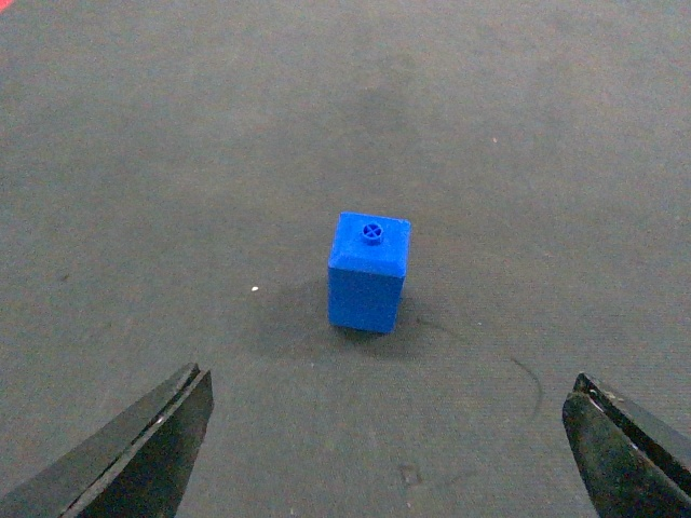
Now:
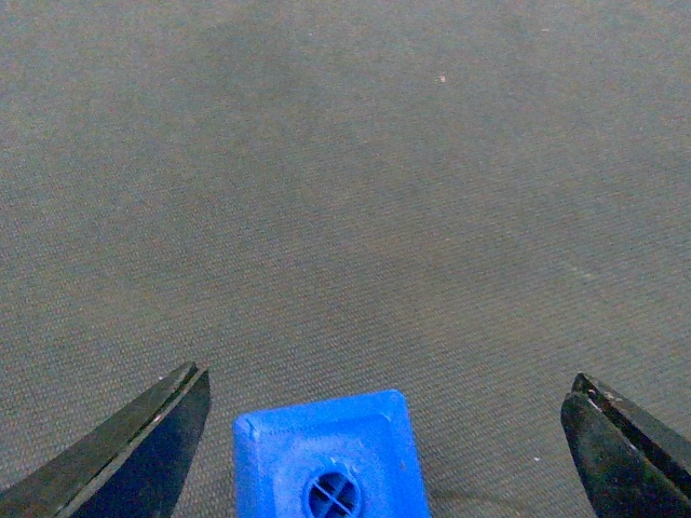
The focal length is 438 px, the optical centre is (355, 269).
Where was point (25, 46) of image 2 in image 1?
[263, 82]
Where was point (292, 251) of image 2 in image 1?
[377, 202]
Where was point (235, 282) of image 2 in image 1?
[344, 207]
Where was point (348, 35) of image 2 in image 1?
[443, 107]
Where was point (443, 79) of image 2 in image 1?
[494, 140]
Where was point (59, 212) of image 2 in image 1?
[264, 158]
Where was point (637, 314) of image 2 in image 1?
[570, 279]
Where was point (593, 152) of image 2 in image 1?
[579, 197]
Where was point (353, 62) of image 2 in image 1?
[442, 121]
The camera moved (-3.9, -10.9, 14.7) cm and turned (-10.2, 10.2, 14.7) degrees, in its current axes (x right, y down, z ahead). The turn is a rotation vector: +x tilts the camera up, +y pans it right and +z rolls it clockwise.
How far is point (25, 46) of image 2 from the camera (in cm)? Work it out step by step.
In image 1: (263, 82)
Lens distortion: small
Corrected for the turn = (263, 82) rotated by (10.2, -10.2, -14.7) degrees = (100, 11)
Disparity in x = 100 − 25 = 75 px
Pixels from centre = 100 − 355 = -255 px
Depth = (focal length × move right − pixels from centre × move ahead) / disparity = (438 × (-3.9) − (-255) × 14.7) / 75 = (-1708.2 − (-3748.5)) / 75 = 2040.3 / 75 = 27.2 cm
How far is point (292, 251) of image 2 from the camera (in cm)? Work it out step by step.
In image 1: (377, 202)
Lens distortion: small
Corrected for the turn = (377, 202) rotated by (10.2, -10.2, -14.7) degrees = (269, 125)
Disparity in y = 125 − 251 = -126 px
Pixels from centre = 125 − 269 = -144 px
Depth = (focal length × move down − pixels from centre × move ahead) / disparity = (438 × (-10.9) − (-144) × 14.7) / (-126) = (-4774.2 − (-2116.8)) / (-126) = -2657.4 / (-126) = 21.1 cm
